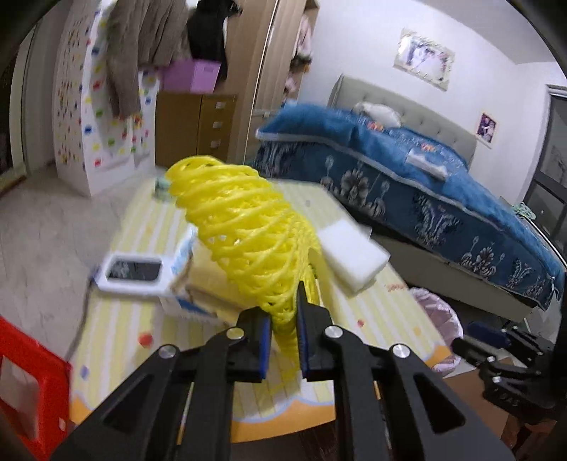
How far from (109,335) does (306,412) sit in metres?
0.202

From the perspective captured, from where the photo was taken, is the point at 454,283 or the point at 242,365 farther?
the point at 454,283

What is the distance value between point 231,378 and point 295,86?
2663 mm

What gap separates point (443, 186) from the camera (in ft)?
1.725

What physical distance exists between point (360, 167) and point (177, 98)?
128.0 centimetres

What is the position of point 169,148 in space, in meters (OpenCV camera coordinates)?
(-0.816, -0.662, 1.327)

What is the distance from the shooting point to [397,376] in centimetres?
5.3

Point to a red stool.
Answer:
(28,383)

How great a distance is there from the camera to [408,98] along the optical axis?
185.1 centimetres

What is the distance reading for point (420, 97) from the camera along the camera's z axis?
5.909ft

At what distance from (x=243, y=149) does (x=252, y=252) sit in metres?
1.715

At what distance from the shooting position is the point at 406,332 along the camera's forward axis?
0.235m

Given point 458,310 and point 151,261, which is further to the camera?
point 458,310

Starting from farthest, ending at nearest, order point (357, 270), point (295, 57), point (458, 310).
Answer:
point (295, 57)
point (458, 310)
point (357, 270)

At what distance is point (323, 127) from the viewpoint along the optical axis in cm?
54.5

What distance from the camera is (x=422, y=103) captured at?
72.04 inches

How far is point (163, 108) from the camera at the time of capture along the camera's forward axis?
3.807 ft

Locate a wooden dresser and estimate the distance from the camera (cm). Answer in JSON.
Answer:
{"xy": [195, 131], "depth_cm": 120.7}

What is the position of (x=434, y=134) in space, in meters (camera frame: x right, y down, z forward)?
(1.743, -1.202, 1.832)
